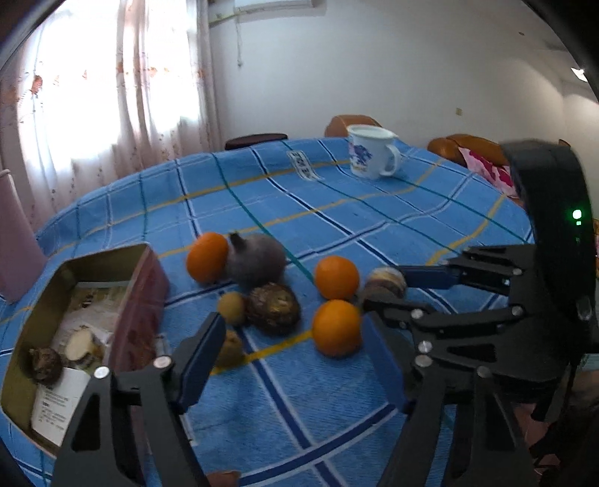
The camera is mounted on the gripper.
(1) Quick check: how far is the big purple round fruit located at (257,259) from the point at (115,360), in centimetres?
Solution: A straight line from the big purple round fruit located at (257,259) to the point at (115,360) would be 12.4 centimeters long.
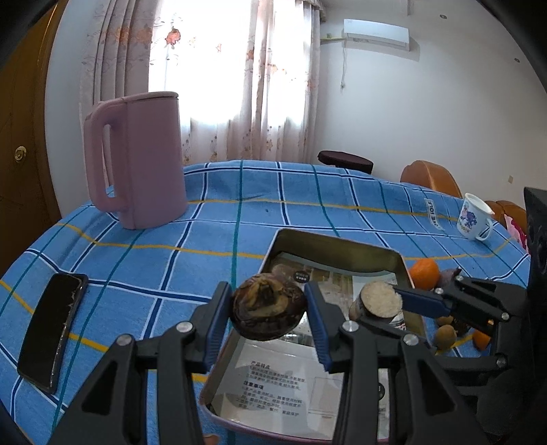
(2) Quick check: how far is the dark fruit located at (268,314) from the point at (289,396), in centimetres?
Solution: A straight line from the dark fruit located at (268,314) to the point at (289,396) would be 8.4 centimeters long.
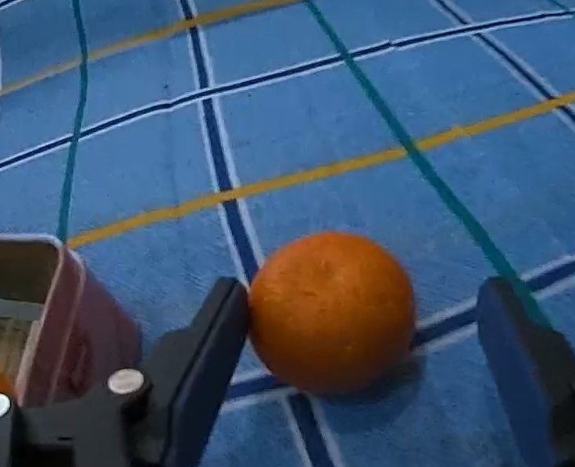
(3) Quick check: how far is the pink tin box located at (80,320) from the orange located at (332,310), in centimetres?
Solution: A straight line from the pink tin box located at (80,320) to the orange located at (332,310) would be 7.1 centimeters long.
